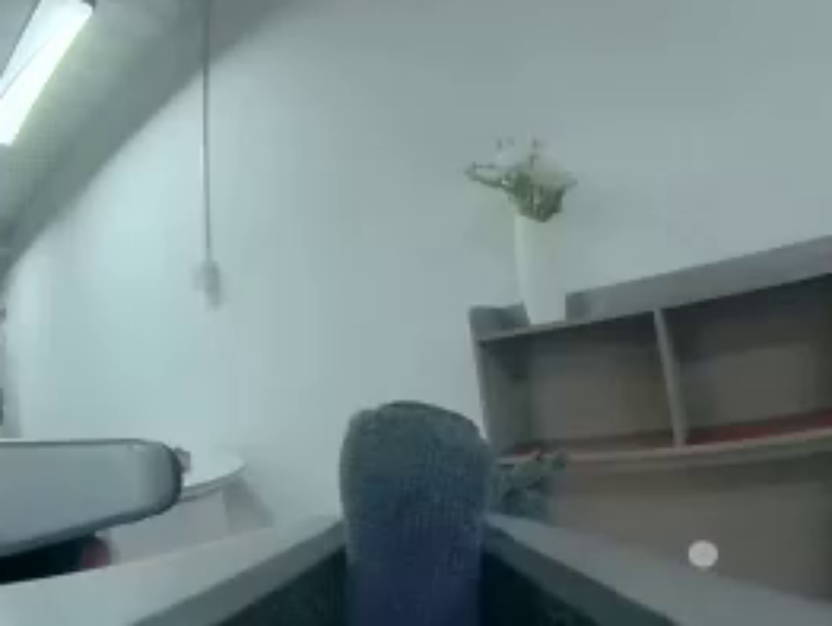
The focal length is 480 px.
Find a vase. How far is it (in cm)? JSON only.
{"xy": [535, 249], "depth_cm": 78.3}
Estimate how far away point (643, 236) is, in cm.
79.7
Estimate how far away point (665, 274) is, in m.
0.761
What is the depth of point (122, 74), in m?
2.156
